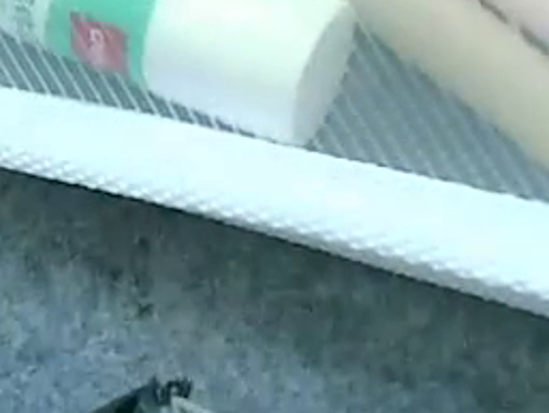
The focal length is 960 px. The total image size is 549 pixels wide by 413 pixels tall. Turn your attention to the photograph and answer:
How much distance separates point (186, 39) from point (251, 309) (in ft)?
0.148

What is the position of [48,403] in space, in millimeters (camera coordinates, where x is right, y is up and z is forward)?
(-38, -33, 159)

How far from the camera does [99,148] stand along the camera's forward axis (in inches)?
5.97

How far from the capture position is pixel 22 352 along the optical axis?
0.162 m

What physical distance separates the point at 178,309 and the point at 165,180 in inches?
0.94

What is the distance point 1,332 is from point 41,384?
0.038 ft

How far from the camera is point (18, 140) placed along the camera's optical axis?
0.155 m

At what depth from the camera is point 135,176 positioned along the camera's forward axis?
0.150 meters

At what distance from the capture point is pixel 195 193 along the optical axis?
0.485ft

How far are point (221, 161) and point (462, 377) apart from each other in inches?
2.00

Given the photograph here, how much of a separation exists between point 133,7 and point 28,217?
4.0 centimetres

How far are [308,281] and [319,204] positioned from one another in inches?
0.80

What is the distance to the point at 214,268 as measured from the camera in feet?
0.527

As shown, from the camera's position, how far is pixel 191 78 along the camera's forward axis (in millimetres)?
159

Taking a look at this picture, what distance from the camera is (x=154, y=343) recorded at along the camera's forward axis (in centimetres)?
15.9

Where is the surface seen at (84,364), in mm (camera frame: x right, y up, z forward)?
(-32, -27, 160)

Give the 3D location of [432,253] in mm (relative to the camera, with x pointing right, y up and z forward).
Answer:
(22, -7, 139)

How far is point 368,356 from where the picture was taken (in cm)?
15.5
